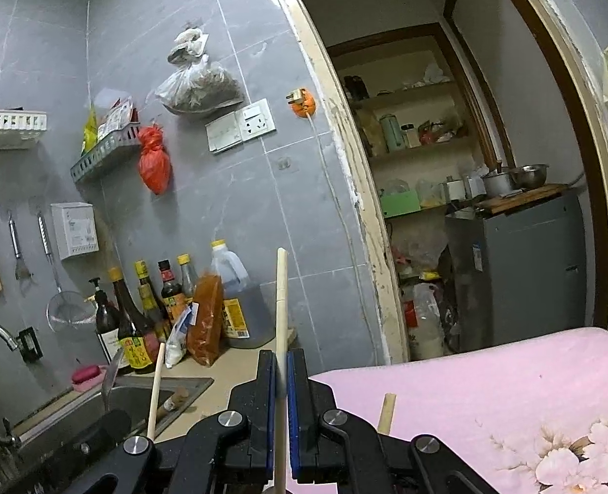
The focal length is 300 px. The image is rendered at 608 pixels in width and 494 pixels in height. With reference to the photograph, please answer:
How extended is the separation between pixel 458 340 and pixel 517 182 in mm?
915

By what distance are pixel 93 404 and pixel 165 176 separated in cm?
60.2

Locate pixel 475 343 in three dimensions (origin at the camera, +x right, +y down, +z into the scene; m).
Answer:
(0.799, 0.412, 1.174)

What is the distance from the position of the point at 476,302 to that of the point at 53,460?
132.7cm

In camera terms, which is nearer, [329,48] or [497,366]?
[497,366]

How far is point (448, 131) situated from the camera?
1.695 m

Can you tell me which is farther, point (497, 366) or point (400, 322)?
point (400, 322)

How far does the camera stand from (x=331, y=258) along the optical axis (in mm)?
668

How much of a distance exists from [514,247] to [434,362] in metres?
0.763

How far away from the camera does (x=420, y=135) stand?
5.757 feet

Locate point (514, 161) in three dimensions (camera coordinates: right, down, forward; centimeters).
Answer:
(121.3, -52.3, 137.9)

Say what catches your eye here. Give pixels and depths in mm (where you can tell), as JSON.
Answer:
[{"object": "wooden chopstick", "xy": [280, 304]}, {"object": "pink cloth", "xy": [494, 392], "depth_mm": 276}]

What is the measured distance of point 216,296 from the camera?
0.625m

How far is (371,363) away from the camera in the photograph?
676mm

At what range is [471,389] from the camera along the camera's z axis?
0.968 ft

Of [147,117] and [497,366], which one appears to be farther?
[147,117]

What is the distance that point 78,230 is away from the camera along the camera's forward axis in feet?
2.153

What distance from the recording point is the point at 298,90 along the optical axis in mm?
604
